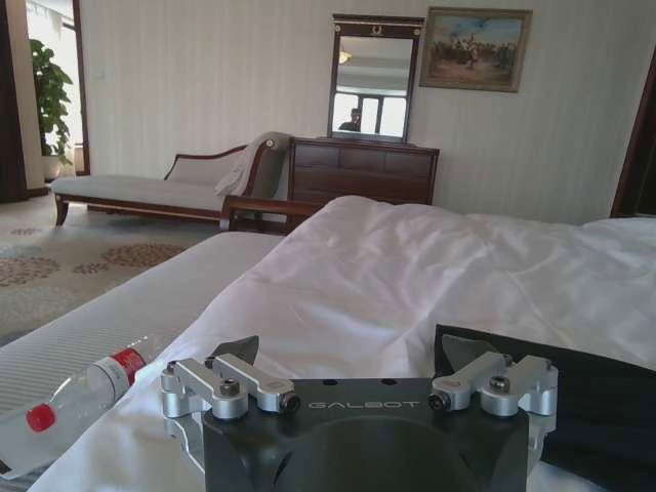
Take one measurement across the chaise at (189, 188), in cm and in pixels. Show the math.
Actual size ≈ 191.3 cm
Opposite edges: (56, 218), (282, 168)
Size in the image = √((282 - 56)² + (218 - 168)²) = 231 px
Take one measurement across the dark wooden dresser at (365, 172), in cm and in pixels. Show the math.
Actual size ≈ 112.7 cm
Opposite edges: (290, 169), (435, 176)
Size in the image = √((435 - 290)² + (176 - 169)²) = 145 px
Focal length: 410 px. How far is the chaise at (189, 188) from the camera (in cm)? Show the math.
Distance = focal length × actual size / size in the image = 410 × 191.3 / 231 = 339.5 cm
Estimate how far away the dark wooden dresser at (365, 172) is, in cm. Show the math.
Distance = focal length × actual size / size in the image = 410 × 112.7 / 145 = 318.7 cm
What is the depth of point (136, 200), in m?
3.130
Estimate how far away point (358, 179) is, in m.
3.172
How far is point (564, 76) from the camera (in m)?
3.233
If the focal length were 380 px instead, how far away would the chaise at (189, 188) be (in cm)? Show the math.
Distance = focal length × actual size / size in the image = 380 × 191.3 / 231 = 314.7 cm
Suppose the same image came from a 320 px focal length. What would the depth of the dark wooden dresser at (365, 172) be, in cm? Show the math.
Distance = focal length × actual size / size in the image = 320 × 112.7 / 145 = 248.7 cm
